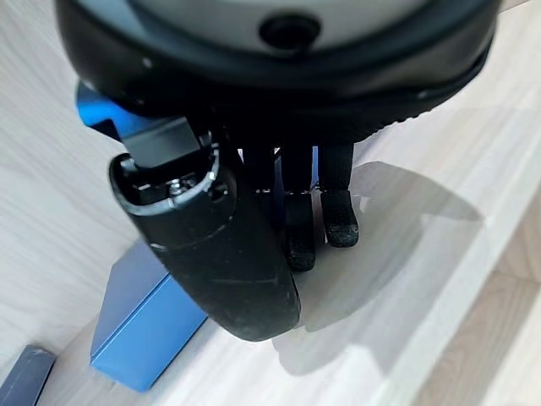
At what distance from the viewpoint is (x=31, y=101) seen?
313 mm

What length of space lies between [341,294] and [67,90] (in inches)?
16.32

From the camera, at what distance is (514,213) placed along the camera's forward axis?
9.2 centimetres

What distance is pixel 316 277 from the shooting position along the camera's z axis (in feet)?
0.430

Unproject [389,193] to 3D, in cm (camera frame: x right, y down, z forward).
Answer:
(6.7, -1.0, 14.2)

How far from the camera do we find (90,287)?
1.257 ft

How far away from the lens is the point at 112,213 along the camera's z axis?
38.5 centimetres

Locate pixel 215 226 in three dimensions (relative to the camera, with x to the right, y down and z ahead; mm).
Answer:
(-13, 4, 62)

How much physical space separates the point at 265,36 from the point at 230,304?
0.071 metres

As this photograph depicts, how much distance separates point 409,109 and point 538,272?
72 mm

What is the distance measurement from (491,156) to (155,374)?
22.3 cm

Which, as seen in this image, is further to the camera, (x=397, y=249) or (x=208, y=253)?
(x=397, y=249)

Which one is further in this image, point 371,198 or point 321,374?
point 371,198

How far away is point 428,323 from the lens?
8.5 centimetres

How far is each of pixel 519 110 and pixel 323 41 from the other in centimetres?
13.7

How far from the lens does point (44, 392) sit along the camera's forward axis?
29.4 centimetres

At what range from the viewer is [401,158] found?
0.156m

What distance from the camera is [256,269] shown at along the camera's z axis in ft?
0.249

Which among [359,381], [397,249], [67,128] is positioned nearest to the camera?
[359,381]

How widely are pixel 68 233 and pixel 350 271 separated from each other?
15.68 inches

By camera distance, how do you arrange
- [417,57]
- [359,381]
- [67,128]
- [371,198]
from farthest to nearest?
[67,128] > [371,198] > [359,381] > [417,57]

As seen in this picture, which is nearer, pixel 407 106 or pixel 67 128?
pixel 407 106

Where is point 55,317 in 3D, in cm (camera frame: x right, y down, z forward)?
(-30.6, 15.2, 36.2)
